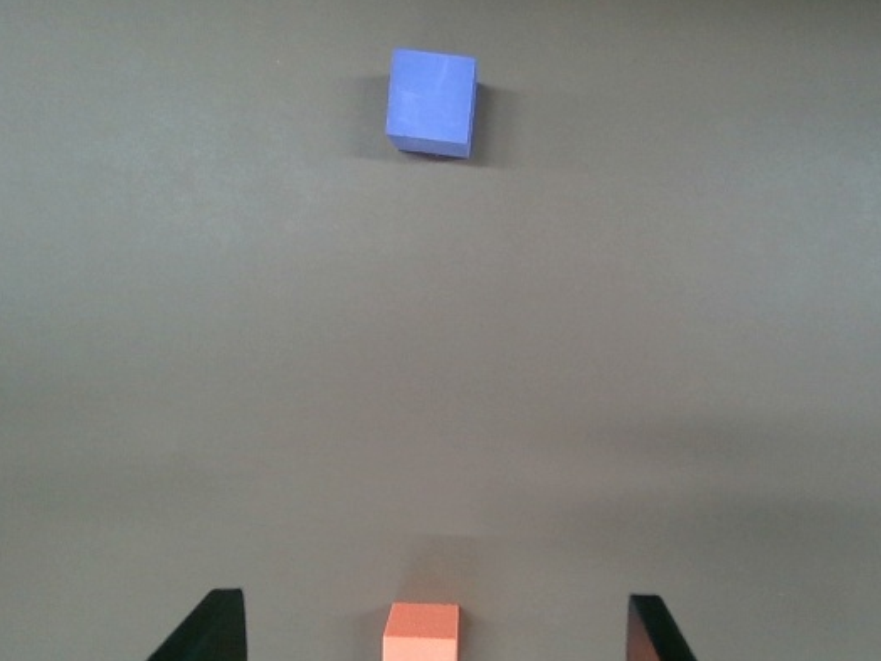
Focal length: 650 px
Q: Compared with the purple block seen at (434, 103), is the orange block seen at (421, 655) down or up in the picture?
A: down
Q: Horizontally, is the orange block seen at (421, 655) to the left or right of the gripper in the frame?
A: left
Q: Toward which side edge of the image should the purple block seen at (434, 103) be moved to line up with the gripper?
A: right
